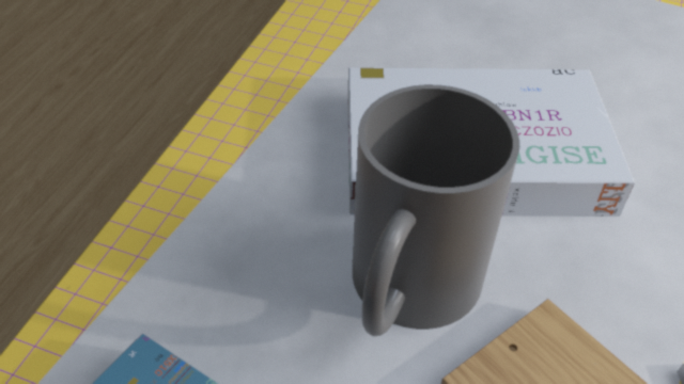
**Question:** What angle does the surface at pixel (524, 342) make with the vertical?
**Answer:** roughly 90 deg

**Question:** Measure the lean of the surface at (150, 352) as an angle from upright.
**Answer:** roughly 90 deg

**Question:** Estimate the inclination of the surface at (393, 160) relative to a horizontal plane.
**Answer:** roughly 90 deg

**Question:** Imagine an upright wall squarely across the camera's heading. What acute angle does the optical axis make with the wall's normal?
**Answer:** roughly 47 deg

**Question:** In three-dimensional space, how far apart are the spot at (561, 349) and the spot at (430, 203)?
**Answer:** roughly 11 cm

